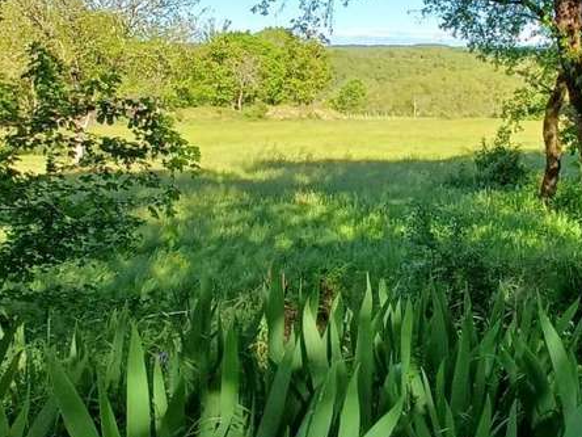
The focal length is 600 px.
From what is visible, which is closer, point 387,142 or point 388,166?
point 388,166

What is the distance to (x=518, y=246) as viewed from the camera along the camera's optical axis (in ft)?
26.2

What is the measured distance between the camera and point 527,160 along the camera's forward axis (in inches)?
776

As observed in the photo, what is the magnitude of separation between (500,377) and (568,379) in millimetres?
491

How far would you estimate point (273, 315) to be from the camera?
2225mm

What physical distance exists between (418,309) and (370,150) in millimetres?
26066

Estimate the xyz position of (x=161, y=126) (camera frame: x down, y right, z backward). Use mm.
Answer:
(-768, -990, -4968)

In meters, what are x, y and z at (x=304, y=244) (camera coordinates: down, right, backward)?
(0.37, 0.31, -9.96)

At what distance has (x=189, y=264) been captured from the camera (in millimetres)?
9328

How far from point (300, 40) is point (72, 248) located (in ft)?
12.9

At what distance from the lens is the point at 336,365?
1602 millimetres

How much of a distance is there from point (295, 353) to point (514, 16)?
887 centimetres

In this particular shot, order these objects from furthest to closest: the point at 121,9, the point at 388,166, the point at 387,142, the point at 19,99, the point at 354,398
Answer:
the point at 387,142
the point at 121,9
the point at 388,166
the point at 19,99
the point at 354,398

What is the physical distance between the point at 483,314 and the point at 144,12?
26.2m

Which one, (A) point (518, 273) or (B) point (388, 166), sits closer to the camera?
(A) point (518, 273)

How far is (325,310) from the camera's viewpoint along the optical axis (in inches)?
185

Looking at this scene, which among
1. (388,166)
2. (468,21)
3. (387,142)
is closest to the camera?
(468,21)

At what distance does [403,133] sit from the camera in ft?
128

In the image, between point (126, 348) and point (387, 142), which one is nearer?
point (126, 348)

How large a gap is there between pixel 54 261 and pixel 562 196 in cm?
889

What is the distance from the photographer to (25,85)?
496cm

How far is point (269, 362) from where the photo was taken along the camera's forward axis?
2179 millimetres

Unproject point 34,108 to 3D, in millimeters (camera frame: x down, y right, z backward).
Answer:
(-886, -1917, -4893)
